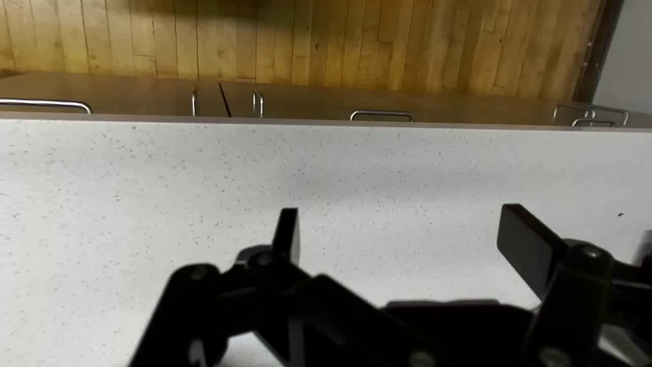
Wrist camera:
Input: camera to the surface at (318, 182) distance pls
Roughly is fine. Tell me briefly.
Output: The range from the camera to the surface at (318, 182) is 43 cm.
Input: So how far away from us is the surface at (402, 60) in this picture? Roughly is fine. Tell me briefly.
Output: The surface at (402, 60) sits 133 cm from the camera.
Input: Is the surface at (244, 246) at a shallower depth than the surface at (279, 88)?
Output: yes
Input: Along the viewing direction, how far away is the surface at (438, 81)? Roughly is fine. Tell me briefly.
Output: The surface at (438, 81) is at a depth of 141 cm.
